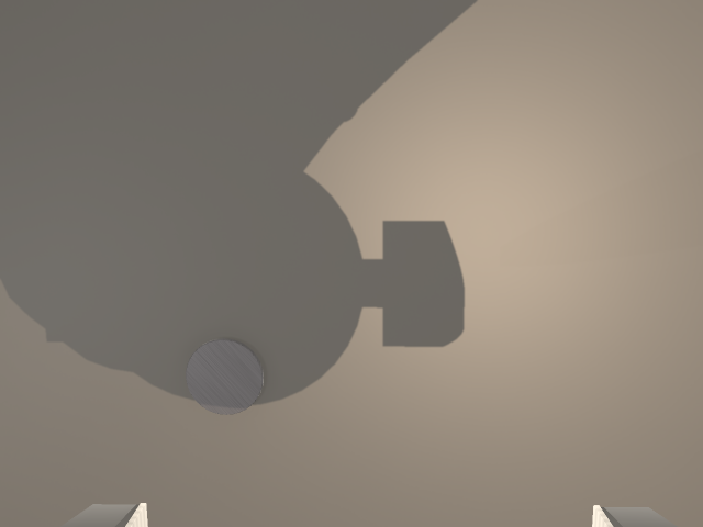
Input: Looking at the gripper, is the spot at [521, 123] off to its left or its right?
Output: Looks like right.
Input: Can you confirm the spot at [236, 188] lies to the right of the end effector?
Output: No.
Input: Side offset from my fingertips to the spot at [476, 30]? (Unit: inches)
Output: Just about 1.3 inches to the right.
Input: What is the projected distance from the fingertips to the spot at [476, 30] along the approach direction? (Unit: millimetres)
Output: That'd be 105 millimetres.
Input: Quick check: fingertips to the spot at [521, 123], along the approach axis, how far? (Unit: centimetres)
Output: The spot at [521, 123] is 10.4 centimetres ahead.
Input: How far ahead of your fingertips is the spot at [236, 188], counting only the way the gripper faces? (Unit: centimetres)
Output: 10.7 centimetres in the pointing direction.
